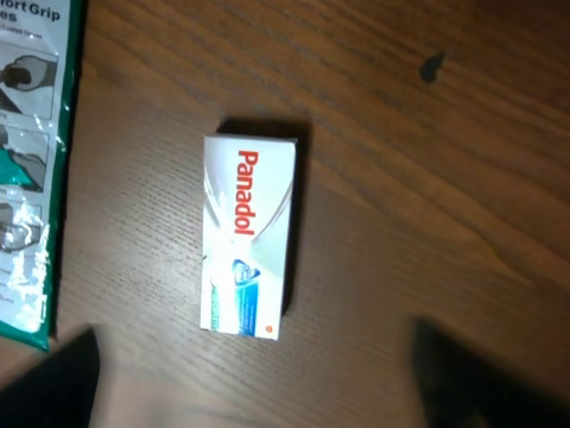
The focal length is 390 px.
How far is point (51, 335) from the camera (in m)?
0.296
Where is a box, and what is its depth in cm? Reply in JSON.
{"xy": [248, 162], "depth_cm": 20.9}
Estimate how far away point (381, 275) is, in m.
0.239
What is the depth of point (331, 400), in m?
0.270
